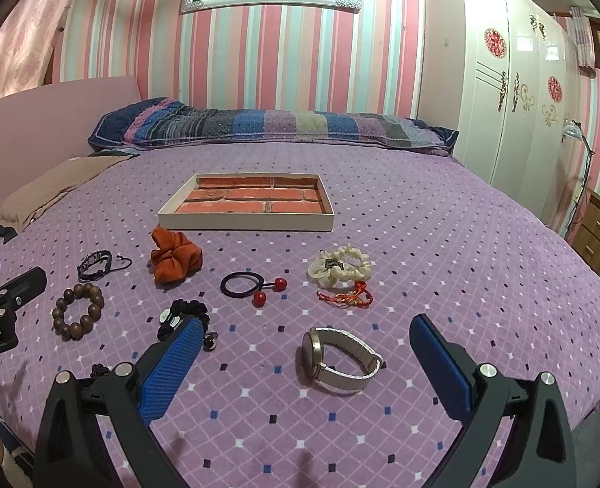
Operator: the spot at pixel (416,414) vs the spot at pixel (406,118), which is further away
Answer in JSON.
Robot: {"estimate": "spot at pixel (406,118)"}
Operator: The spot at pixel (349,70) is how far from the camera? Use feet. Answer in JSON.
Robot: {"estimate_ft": 5.0}
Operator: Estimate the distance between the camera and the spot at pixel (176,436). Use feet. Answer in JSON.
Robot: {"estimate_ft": 0.5}
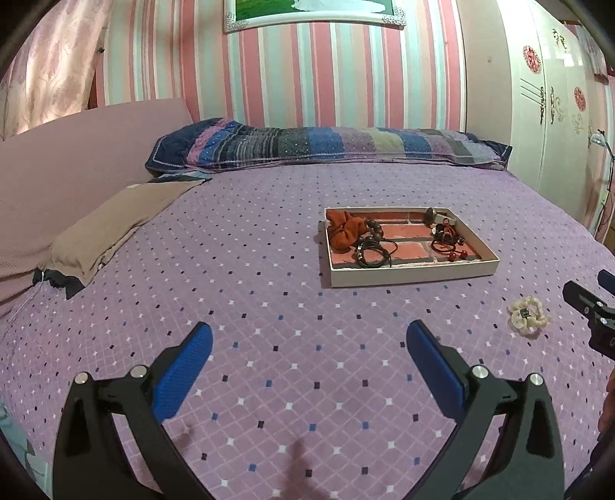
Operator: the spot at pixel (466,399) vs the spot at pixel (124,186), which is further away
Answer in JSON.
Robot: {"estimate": "spot at pixel (124,186)"}
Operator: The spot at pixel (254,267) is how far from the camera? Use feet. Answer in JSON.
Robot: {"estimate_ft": 1.4}
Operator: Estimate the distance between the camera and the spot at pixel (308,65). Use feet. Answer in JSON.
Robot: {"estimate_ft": 4.4}
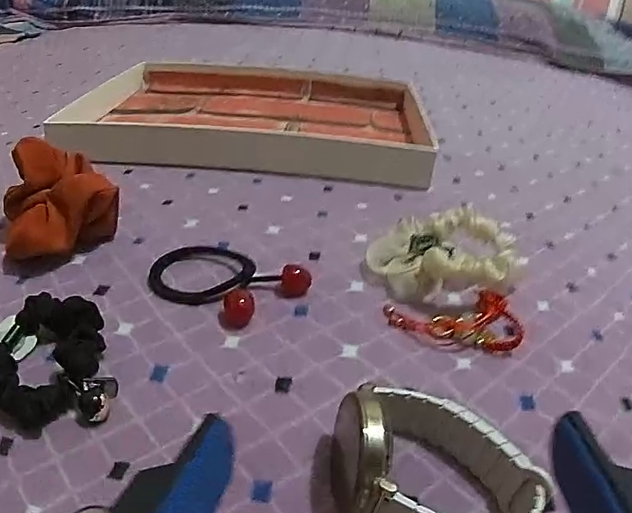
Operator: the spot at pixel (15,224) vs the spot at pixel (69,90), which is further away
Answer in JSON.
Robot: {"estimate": "spot at pixel (69,90)"}
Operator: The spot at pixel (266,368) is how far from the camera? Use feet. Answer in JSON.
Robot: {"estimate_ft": 0.7}
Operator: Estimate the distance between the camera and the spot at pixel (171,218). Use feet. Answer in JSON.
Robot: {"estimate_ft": 1.0}
